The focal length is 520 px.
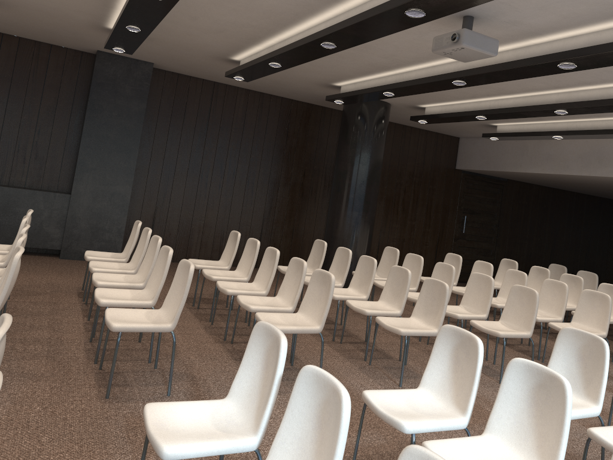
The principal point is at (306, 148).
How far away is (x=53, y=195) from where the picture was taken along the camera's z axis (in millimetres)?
7710

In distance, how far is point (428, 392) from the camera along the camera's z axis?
10.4 ft

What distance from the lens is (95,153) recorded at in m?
7.91

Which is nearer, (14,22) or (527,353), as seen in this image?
(527,353)

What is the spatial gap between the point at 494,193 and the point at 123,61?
27.8 feet

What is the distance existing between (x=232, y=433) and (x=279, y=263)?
7.39 meters

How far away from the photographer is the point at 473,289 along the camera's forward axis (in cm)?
618

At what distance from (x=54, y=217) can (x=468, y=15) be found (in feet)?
21.1

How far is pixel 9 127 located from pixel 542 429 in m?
7.81

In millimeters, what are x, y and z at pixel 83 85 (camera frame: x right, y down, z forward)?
(-3487, -984, 8205)

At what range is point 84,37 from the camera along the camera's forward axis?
7.20 m

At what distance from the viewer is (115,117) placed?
316 inches

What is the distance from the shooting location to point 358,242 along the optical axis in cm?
835

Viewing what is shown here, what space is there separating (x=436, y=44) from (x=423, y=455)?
3.36 m

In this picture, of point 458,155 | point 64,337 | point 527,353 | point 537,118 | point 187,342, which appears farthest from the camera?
point 458,155

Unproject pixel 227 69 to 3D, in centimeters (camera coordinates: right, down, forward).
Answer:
(-120, -120, 794)

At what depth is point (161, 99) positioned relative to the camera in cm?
873

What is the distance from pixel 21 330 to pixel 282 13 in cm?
363

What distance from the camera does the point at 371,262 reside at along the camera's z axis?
6.06 meters

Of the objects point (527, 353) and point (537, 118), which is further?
point (537, 118)

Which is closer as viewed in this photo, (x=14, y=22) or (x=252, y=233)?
(x=14, y=22)

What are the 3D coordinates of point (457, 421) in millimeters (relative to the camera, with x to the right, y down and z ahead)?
(814, 1467, 2827)

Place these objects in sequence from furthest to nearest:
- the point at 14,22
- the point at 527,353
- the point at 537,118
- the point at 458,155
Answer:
the point at 458,155, the point at 537,118, the point at 14,22, the point at 527,353
